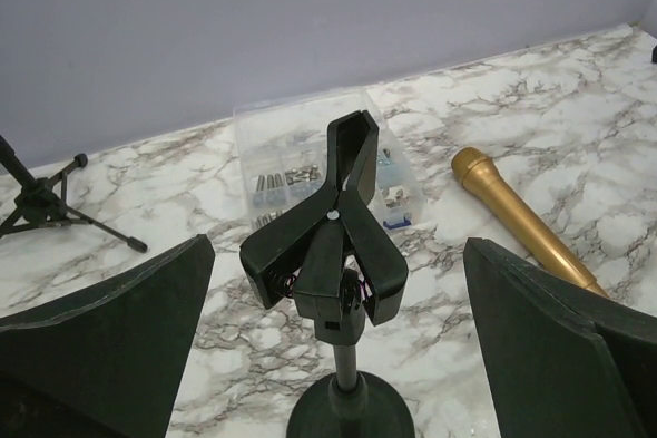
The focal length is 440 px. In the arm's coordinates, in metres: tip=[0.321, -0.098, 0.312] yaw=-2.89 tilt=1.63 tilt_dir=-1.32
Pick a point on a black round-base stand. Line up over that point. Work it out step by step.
Black round-base stand: pixel (384, 430)
Spot straight below the gripper: (340, 250)
Offset right in the image ≈ 0.029 m
Offset up in the image ≈ 0.016 m (measured parallel to the ground, though from here the point appears below the landing spot)
Image right, in the arm's axes = (cos(yaw), sin(yaw)) = (cos(-2.89), sin(-2.89)) = (-0.969, -0.249)
Image up, in the arm's axes = (-sin(yaw), cos(yaw)) = (0.249, -0.969)
Move = offset right × image right + offset up × image up = 0.029 × (-0.969, -0.249) + 0.016 × (0.249, -0.969) = (-0.024, -0.023) m
Goal = tip + move = (0.321, -0.098) + (-0.024, -0.023) = (0.297, -0.121) m
Distance to move = √((-0.024)² + (-0.023)²) = 0.033 m
Lined up before the move (within 0.02 m)? 0.033 ≥ 0.02, so no
